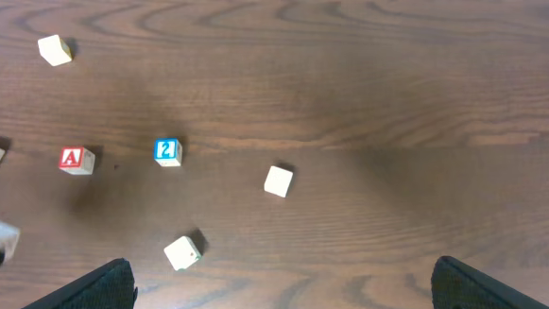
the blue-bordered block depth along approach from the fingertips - 12.6 inches
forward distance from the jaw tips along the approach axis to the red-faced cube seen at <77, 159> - 12.0 inches
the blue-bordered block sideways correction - left: 6.0 inches
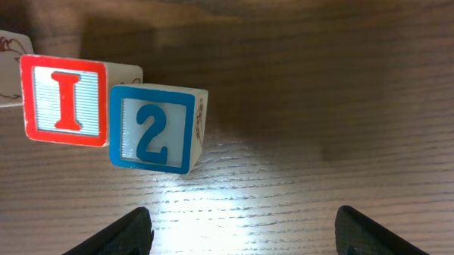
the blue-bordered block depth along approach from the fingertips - 0.3 inches
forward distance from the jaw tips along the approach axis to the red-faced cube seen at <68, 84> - 0.4 inches
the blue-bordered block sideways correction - left: 1.1 inches
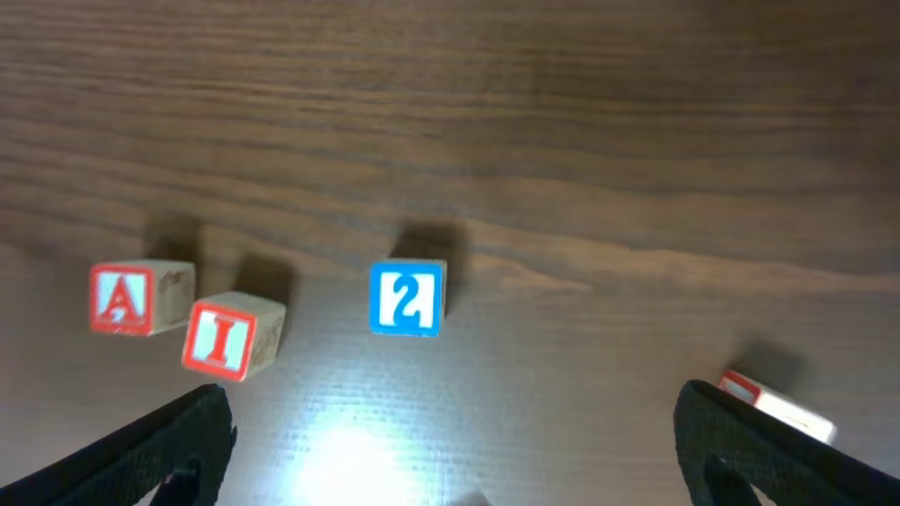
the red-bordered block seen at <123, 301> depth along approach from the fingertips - 3.9 inches
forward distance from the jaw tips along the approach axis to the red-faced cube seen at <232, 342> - 3.5 inches
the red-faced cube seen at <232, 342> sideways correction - left: 3.7 inches
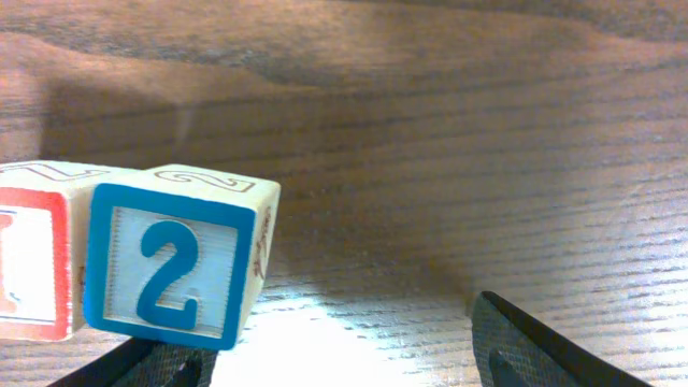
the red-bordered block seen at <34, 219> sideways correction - left: 2.1 inches
